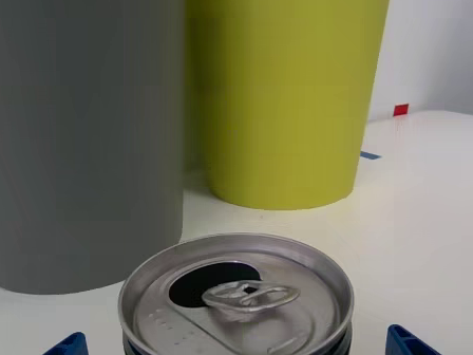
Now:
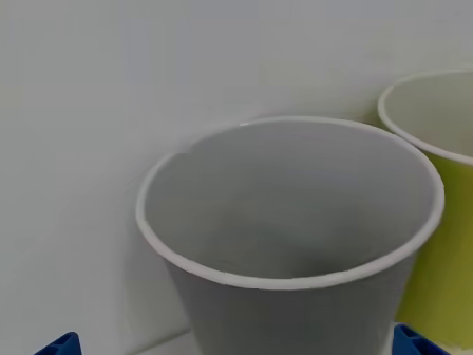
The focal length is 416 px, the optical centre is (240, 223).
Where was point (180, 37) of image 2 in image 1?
out of view
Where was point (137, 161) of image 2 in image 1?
out of view
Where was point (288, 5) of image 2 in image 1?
out of view
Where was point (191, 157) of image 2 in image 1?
out of view
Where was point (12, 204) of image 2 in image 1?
out of view
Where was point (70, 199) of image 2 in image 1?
out of view
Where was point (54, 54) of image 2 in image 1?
out of view
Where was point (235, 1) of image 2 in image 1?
out of view
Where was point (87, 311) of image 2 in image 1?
out of view
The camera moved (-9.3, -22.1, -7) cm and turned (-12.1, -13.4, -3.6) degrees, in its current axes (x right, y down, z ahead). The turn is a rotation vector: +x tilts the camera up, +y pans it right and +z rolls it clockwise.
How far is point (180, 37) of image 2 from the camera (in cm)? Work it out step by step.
Same point in image 1: out of view, so can't triangulate
Estimated depth ≈ 31.3 cm
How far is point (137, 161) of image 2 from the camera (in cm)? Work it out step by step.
Same point in image 1: out of view, so can't triangulate
Estimated depth ≈ 35.0 cm
